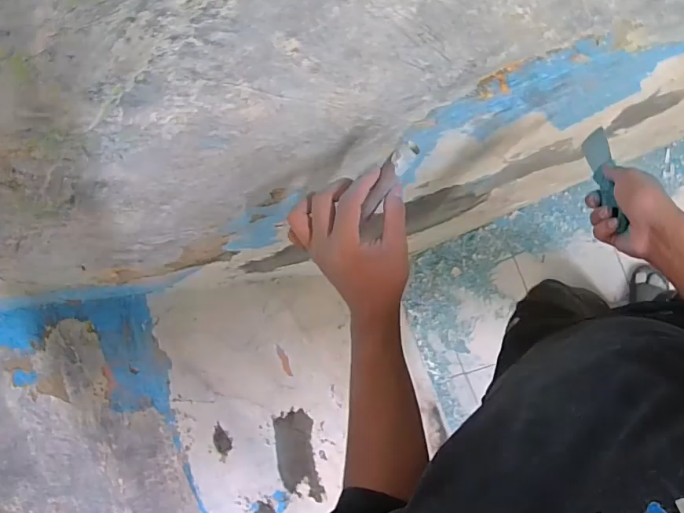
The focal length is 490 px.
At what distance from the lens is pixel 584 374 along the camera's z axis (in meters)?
0.310

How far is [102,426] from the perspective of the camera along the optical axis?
707 mm

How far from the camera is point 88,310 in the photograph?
73.9 cm

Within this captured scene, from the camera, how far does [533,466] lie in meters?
0.248

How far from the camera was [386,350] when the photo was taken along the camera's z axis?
46.0 cm

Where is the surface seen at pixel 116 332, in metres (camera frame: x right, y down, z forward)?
(-0.419, 0.134, 0.799)

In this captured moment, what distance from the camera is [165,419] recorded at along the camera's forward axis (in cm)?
80.5

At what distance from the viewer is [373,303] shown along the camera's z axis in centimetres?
45.3

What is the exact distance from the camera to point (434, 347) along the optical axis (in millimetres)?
1610

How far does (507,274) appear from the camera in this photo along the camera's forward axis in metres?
1.473
